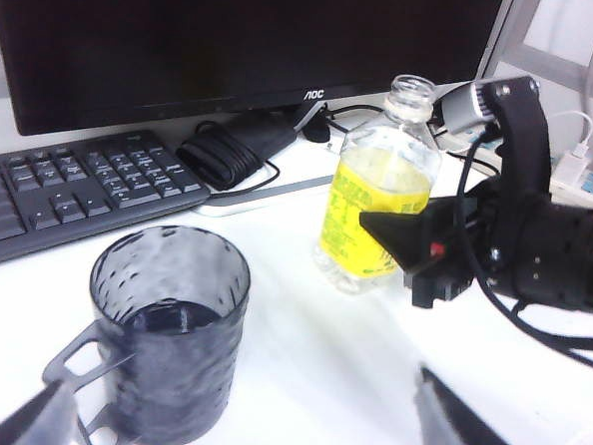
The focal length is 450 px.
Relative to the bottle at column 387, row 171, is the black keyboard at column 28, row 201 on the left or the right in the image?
left
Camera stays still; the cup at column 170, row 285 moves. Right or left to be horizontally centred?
right
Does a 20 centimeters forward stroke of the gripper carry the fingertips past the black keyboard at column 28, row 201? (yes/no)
no
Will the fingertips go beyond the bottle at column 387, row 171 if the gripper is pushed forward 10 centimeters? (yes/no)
no
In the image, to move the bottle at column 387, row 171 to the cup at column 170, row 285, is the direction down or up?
down
